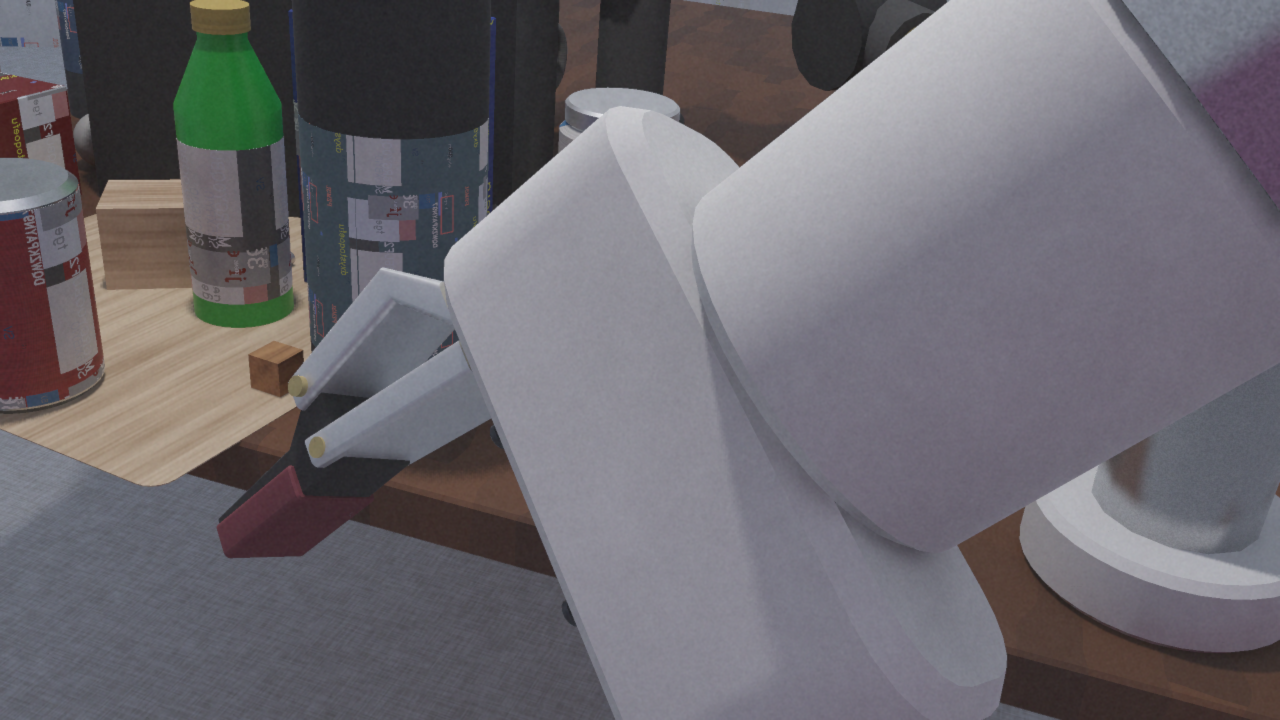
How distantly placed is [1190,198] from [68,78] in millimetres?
1054

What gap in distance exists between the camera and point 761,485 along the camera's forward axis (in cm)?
17.4

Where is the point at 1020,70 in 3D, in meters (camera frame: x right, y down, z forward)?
(0.048, -0.036, 0.149)

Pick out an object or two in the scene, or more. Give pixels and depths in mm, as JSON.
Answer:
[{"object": "bottle", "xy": [233, 174], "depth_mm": 649}]

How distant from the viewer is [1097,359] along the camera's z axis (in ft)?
0.50

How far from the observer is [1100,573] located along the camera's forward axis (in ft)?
1.62

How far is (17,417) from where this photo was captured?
0.59 metres

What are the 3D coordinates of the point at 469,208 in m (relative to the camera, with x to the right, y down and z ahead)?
(-0.080, -0.071, 0.559)

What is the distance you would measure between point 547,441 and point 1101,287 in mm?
91

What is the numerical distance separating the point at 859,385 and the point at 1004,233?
2.7cm

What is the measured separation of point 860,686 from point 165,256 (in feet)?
2.14

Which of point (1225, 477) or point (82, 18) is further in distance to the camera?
point (82, 18)

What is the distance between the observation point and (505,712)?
1.31 metres

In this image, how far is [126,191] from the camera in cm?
72.8

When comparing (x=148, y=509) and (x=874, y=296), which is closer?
(x=874, y=296)

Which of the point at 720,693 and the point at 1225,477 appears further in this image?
the point at 1225,477

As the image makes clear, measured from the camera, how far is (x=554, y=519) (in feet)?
0.64

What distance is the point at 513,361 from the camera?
203 mm
